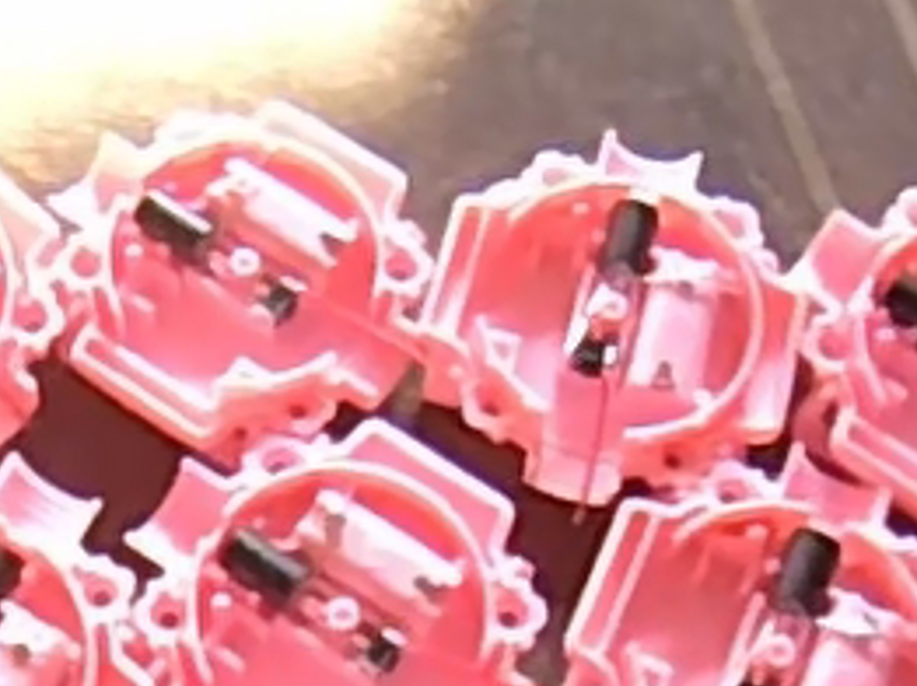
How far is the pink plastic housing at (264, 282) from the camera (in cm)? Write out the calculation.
Opposite edges: (66, 280), (427, 280)
Real size ≈ 5.4 cm
Size in pixels = 427 - 66 = 361 px
Focal length ≈ 1960 px
Distance from the camera = focal length × real size / size in pixels = 1960 × 5.4 / 361 = 29.3 cm
